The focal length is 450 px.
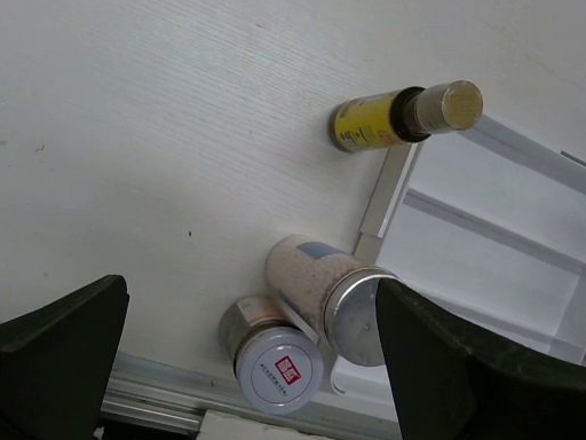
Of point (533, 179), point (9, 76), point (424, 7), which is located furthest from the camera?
point (533, 179)

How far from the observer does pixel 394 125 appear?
0.300 meters

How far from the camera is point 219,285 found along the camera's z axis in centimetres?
38.4

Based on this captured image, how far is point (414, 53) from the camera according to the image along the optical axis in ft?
1.356

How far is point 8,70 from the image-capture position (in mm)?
318

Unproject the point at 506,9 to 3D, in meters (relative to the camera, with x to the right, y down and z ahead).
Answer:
(0.199, -0.196, 0.436)

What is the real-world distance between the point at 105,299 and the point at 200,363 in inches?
11.00

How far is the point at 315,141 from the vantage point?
39.5 cm

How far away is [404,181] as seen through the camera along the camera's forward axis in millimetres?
375

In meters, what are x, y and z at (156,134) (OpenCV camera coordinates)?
(-0.109, -0.068, 0.354)

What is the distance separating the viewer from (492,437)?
0.073 m

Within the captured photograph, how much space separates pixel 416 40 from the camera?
1.353ft

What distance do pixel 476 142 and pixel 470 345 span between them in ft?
1.256

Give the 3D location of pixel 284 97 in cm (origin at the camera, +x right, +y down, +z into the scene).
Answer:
(-0.8, -10.2, 38.2)

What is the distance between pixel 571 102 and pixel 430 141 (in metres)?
0.170

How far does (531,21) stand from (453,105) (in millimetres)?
265

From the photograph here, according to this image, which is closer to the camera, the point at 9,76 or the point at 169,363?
the point at 9,76

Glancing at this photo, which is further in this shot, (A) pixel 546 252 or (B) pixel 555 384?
(A) pixel 546 252

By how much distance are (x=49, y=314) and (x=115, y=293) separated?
0.033 meters

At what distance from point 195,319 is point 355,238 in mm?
161

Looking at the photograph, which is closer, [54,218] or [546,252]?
[54,218]

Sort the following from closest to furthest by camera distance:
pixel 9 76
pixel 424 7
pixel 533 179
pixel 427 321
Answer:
pixel 427 321
pixel 9 76
pixel 424 7
pixel 533 179

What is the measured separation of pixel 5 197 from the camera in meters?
0.326
